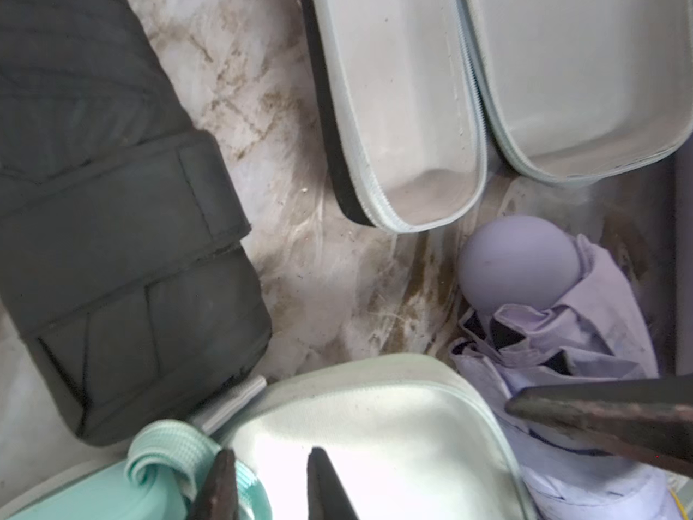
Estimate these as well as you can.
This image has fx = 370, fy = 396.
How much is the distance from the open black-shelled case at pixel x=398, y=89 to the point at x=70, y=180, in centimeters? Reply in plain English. The open black-shelled case at pixel x=398, y=89 and the point at x=70, y=180 sit about 13.5 cm from each other.
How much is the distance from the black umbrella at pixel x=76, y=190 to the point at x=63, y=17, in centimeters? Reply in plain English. The black umbrella at pixel x=76, y=190 and the point at x=63, y=17 sit about 4.0 cm from each other.
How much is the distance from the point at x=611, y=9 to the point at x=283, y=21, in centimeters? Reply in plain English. The point at x=611, y=9 and the point at x=283, y=21 sit about 14.1 cm from each other.
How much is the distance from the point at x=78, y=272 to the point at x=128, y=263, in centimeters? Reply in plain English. The point at x=78, y=272 and the point at x=128, y=263 sit about 1.2 cm from each other.
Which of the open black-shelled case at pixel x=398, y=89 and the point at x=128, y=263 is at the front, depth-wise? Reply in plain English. Measured from the camera, the closer of the open black-shelled case at pixel x=398, y=89 and the point at x=128, y=263 is the point at x=128, y=263.
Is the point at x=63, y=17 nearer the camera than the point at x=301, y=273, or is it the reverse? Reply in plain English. For the point at x=63, y=17 versus the point at x=301, y=273, closer to the camera is the point at x=63, y=17.
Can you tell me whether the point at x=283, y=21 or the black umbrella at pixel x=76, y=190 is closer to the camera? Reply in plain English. Between the point at x=283, y=21 and the black umbrella at pixel x=76, y=190, the lens is nearest to the black umbrella at pixel x=76, y=190.
